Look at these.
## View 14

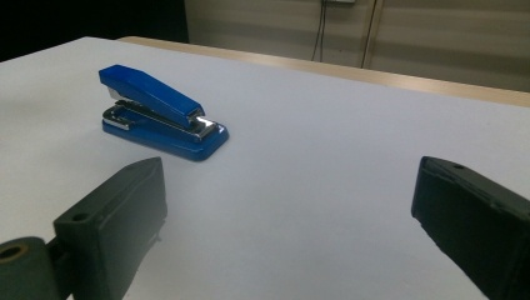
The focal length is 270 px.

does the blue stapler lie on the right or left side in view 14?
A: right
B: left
B
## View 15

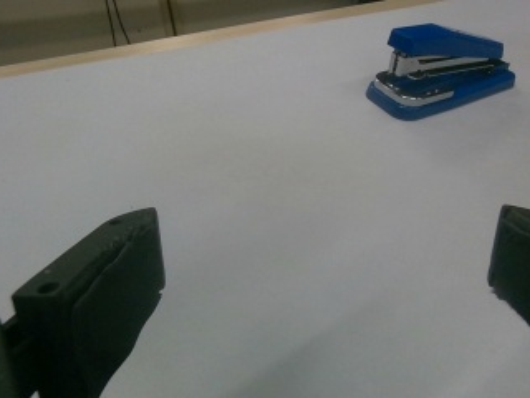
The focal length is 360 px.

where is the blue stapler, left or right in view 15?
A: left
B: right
B
